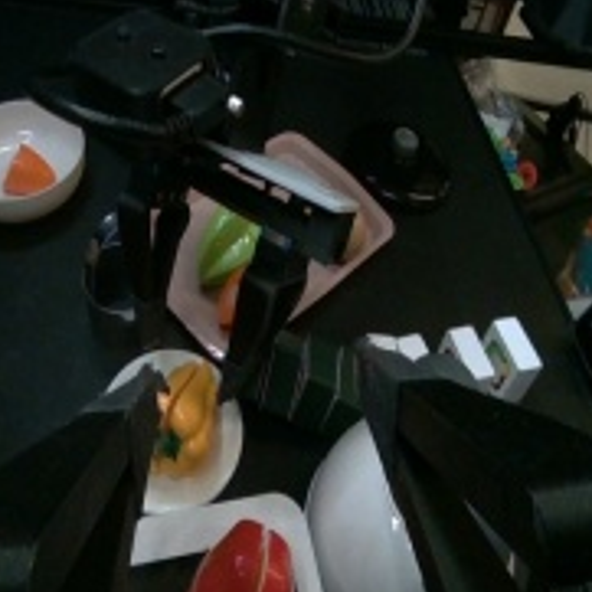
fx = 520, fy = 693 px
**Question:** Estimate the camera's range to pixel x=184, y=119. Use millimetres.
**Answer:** 208 millimetres

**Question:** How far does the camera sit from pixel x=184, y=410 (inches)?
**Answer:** 13.5 inches

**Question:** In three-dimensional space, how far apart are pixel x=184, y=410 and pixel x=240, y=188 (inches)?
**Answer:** 6.5 inches

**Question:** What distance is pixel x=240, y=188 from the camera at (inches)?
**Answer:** 8.5 inches

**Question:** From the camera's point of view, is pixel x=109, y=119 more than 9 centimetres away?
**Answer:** yes

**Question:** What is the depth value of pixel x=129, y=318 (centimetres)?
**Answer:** 39.4 centimetres

